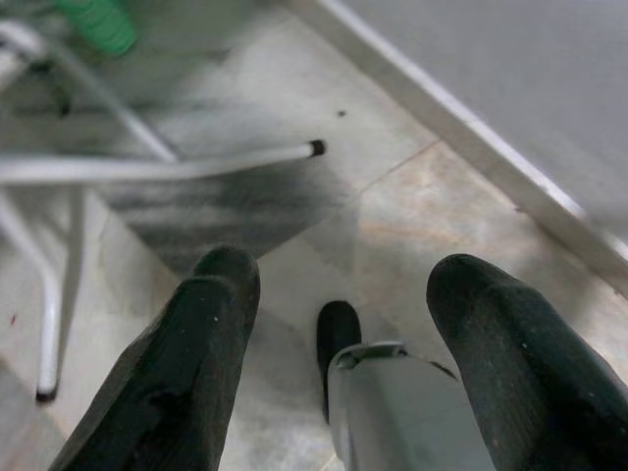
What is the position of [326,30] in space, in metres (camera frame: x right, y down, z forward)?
(0.018, -0.385, 0.755)

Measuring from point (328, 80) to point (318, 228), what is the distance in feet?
0.937

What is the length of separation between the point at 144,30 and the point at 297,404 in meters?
0.799

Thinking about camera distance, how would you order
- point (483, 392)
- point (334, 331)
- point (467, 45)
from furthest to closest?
point (334, 331)
point (467, 45)
point (483, 392)

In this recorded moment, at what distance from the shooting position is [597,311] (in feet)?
2.127

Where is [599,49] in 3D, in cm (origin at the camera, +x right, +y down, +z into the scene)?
(28.1, -18.4, 39.6)

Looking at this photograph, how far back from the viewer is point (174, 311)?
6.6 cm

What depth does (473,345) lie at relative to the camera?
0.080m

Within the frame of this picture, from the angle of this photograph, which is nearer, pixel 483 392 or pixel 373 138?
pixel 483 392

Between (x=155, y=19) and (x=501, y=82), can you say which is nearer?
(x=501, y=82)

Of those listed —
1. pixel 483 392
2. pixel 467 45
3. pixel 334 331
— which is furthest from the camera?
pixel 334 331

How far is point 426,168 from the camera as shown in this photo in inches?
27.49

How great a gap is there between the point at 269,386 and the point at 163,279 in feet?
0.824

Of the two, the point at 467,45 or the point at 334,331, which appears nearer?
the point at 467,45

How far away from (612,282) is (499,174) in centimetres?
24.9

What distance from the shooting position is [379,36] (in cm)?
64.3

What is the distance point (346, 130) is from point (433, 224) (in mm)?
225

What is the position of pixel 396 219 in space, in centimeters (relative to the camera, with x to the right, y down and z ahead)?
(13.7, -2.6, 68.5)

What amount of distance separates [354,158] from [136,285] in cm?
43.3

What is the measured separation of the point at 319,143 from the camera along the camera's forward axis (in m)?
0.696

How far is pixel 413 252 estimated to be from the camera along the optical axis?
674 millimetres

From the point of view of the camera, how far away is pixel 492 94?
0.554 meters

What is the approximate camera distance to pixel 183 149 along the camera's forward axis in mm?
758
